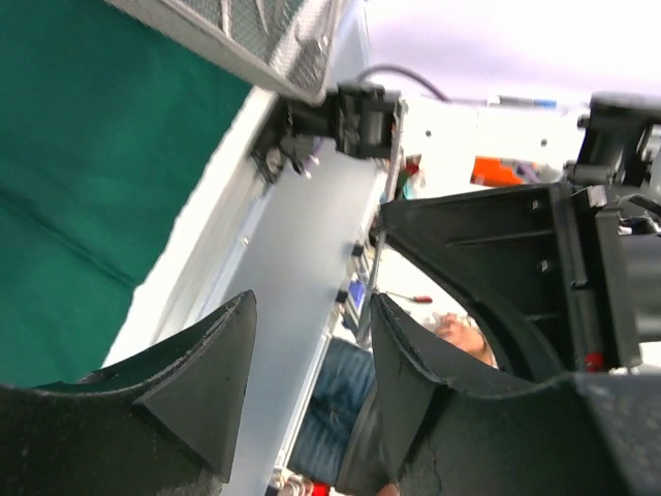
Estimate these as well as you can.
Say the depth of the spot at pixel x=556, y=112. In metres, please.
0.413 m.
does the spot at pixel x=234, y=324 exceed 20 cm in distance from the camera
No.
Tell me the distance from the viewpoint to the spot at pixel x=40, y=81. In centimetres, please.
23.6 cm.
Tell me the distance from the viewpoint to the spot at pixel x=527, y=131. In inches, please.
16.4 in.
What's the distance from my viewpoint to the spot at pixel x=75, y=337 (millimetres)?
296 mm.
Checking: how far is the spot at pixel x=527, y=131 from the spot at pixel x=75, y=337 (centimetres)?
45.0 cm.
